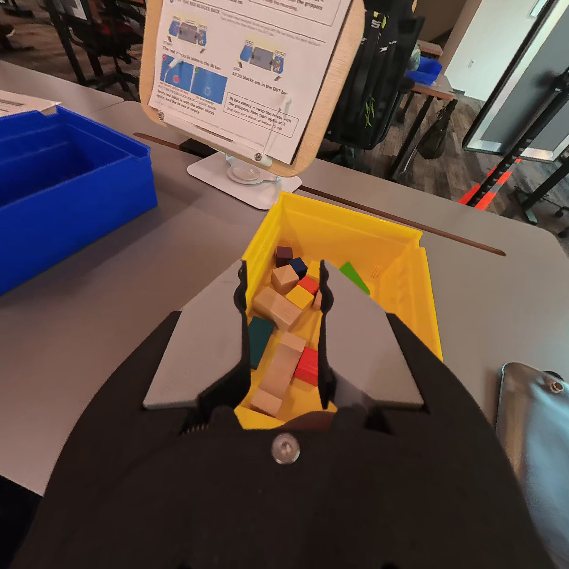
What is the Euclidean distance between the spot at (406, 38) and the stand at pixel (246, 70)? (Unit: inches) ~57.9 inches
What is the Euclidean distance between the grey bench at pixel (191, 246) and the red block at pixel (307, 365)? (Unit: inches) ~10.6 inches
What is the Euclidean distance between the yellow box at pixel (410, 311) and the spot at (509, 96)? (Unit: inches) ~25.9 inches
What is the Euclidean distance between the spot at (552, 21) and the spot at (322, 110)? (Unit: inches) ~21.8 inches
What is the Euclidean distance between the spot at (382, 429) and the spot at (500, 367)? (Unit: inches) ~16.2 inches
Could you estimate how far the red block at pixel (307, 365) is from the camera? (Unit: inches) ~10.9 inches
